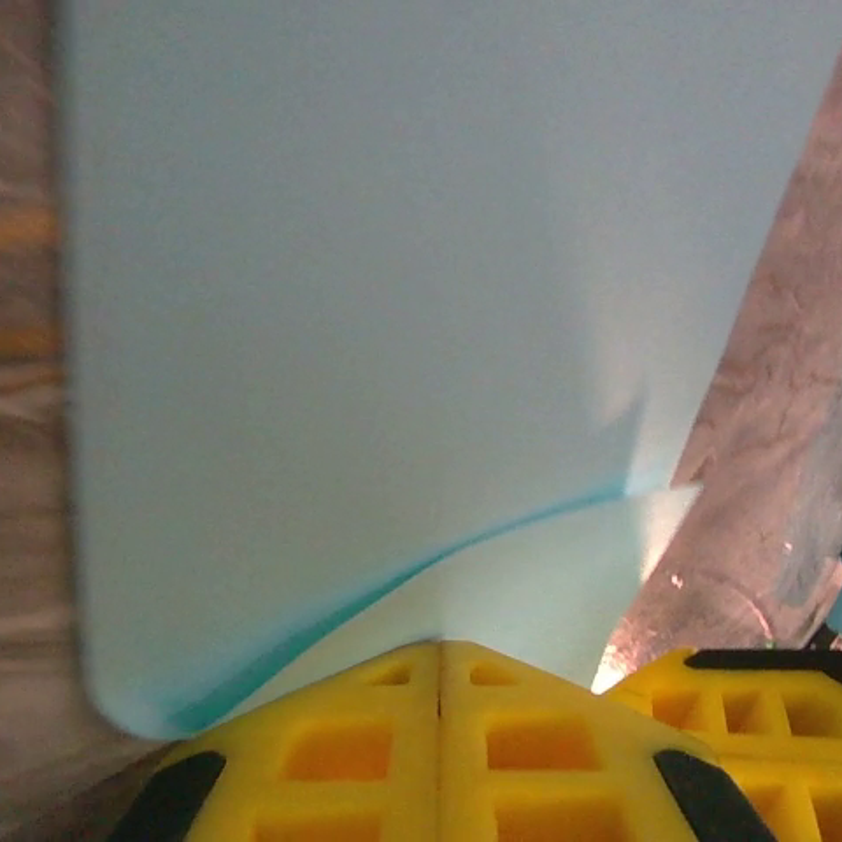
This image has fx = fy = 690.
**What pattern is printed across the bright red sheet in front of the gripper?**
The sheet in front of the gripper is pale blue rather than bright red, and no printed pattern is visible on it.

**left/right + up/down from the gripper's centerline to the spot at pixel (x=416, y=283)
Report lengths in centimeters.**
left by 0.2cm and up by 5.6cm

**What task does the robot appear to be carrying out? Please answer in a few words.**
Manipulating a thin, flexible sheet.

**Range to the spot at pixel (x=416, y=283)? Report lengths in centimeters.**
6.4cm

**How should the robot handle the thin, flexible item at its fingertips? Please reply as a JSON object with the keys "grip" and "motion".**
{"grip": "Pinch the edge gently but securely to avoid creasing it", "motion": "Move slowly and smoothly so that it does not bend sharply or tear"}

